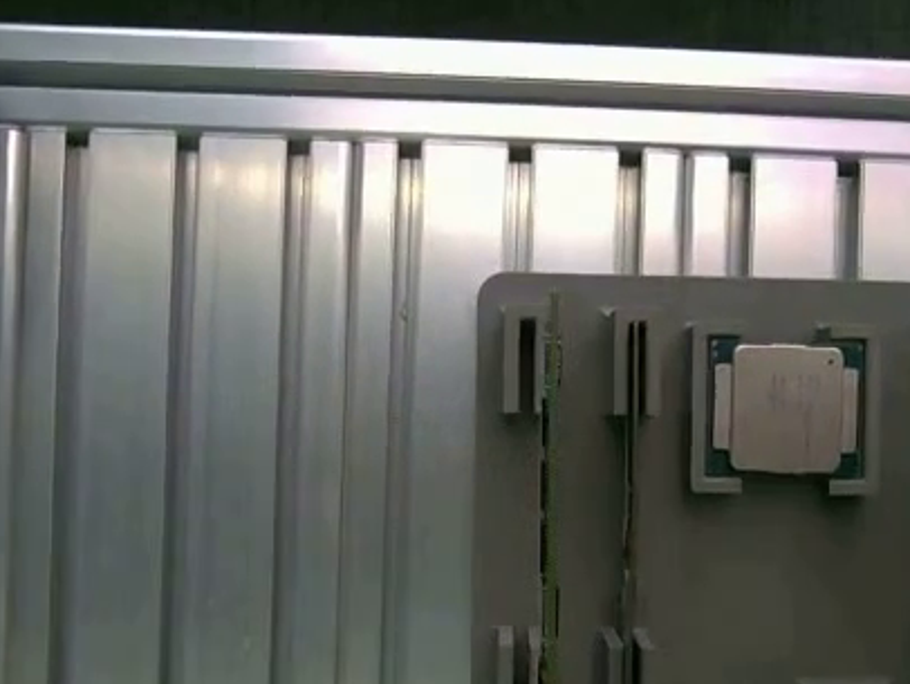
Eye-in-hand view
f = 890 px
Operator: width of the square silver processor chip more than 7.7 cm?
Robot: No
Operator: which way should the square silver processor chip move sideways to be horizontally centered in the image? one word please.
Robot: Left
